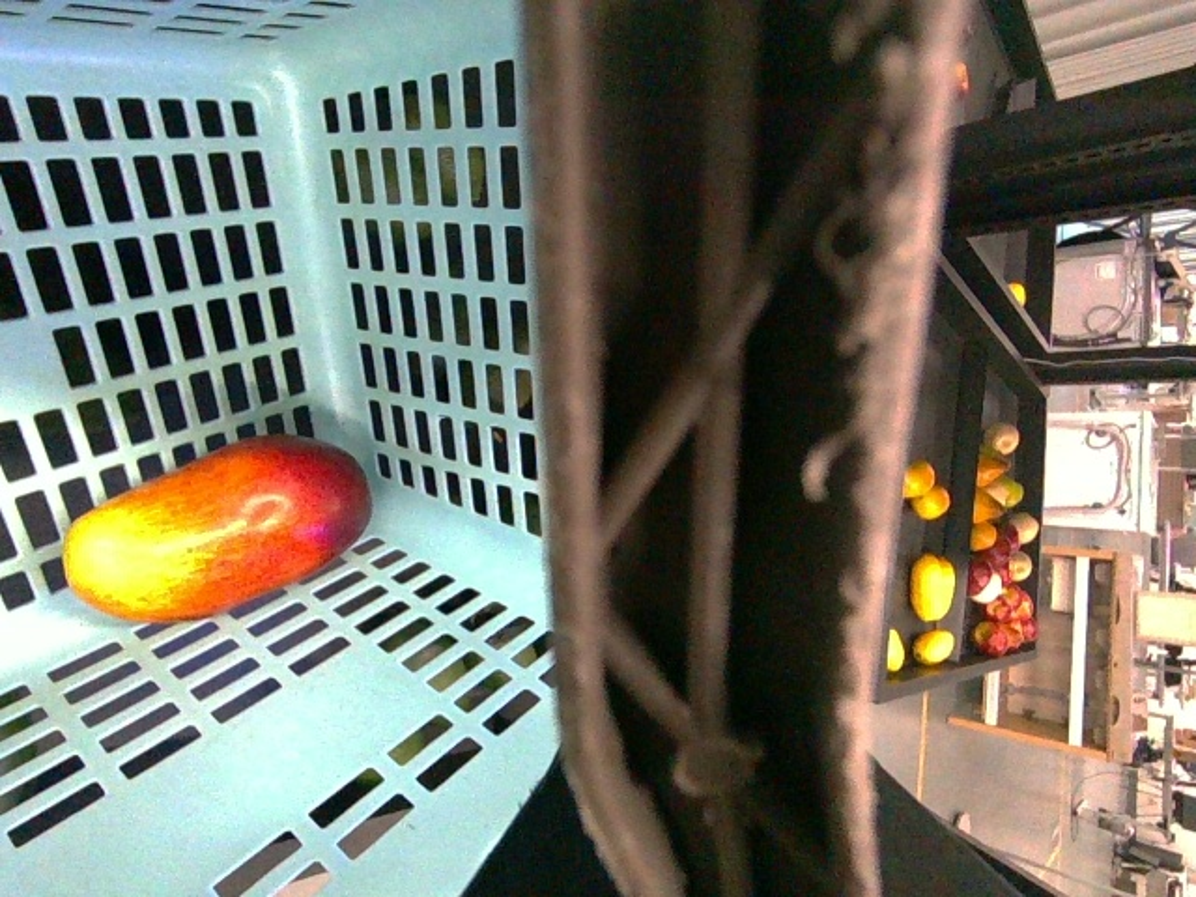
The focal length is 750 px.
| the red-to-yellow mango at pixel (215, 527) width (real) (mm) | 57 |
